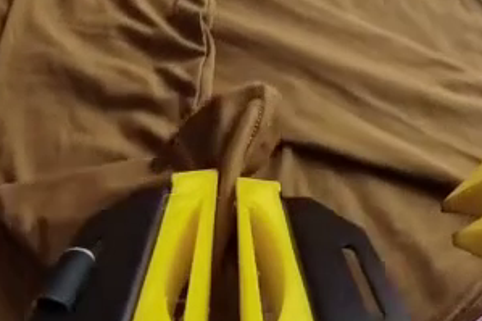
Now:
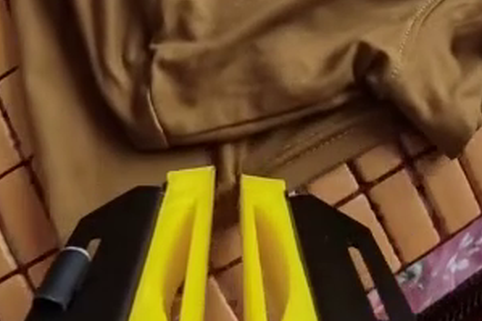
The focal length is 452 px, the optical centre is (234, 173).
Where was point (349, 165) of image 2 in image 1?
out of view
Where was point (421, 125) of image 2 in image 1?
out of view
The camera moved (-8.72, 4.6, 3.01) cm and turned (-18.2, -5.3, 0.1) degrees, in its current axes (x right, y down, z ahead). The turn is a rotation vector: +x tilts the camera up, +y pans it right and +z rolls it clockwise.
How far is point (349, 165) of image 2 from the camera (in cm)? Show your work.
Same point in image 1: out of view, so can't triangulate
Depth ≈ 17.4 cm
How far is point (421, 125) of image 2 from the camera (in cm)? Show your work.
Same point in image 1: out of view, so can't triangulate
Depth ≈ 16.9 cm
